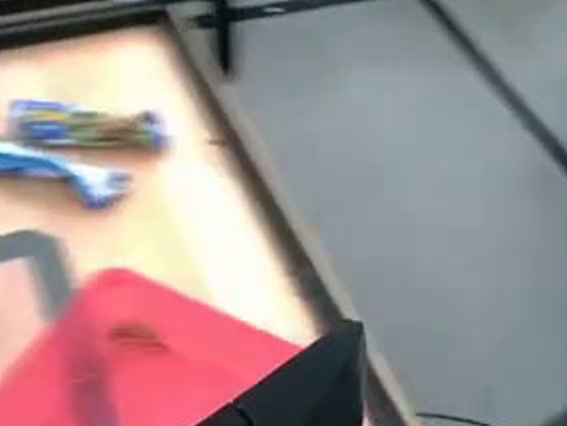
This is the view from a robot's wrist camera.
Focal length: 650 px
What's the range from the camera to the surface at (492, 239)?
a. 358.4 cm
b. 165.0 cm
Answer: b
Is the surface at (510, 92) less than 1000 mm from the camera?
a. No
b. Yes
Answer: a
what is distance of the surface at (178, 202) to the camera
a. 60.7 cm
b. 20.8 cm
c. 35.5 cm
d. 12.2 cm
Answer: a
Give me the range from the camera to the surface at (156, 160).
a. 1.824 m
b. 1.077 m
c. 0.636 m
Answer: c
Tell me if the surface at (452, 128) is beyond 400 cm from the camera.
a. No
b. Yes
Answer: a
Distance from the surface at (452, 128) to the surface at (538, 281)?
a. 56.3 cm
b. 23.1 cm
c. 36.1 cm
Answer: a
